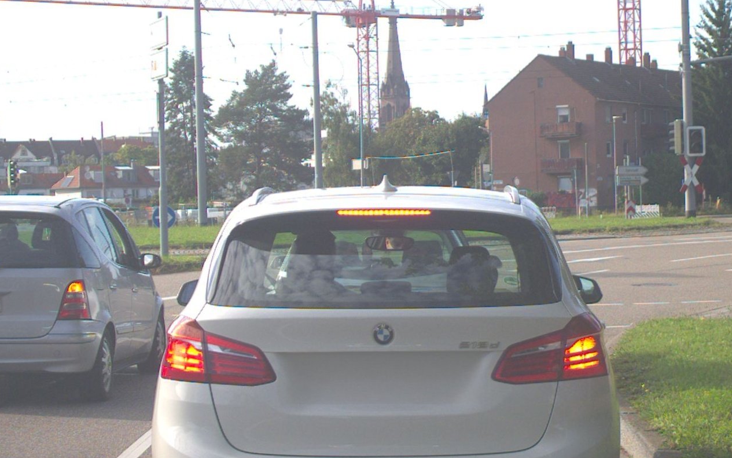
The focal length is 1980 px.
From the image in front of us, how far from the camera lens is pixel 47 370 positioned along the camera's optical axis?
47.7 ft

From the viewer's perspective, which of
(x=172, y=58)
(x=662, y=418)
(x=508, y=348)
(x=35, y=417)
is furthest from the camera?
(x=172, y=58)

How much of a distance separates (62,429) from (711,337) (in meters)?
7.03

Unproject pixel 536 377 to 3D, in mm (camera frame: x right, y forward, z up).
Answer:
(607, 7063, -527)

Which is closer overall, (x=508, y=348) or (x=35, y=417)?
(x=508, y=348)

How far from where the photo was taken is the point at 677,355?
629 inches

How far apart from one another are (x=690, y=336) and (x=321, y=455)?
1190cm

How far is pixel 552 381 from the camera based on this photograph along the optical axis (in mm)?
7039

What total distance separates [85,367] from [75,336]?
24 centimetres

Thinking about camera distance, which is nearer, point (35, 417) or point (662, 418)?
point (662, 418)

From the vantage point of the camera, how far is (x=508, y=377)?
22.9 ft

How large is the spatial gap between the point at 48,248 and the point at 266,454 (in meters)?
8.20

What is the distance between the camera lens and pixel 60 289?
14.6 metres

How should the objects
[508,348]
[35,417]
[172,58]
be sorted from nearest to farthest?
[508,348]
[35,417]
[172,58]

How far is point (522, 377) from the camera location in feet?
23.1

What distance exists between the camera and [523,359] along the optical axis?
699 cm

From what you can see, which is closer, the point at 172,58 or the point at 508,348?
the point at 508,348

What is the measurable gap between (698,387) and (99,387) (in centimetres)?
439

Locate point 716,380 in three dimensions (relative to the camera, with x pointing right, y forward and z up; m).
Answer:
(2.47, 13.94, -1.06)

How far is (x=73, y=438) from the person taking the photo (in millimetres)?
12921

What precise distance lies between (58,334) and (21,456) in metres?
2.58

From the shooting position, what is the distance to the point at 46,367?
573 inches

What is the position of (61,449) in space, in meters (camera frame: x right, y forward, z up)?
(-1.89, 12.37, -1.36)
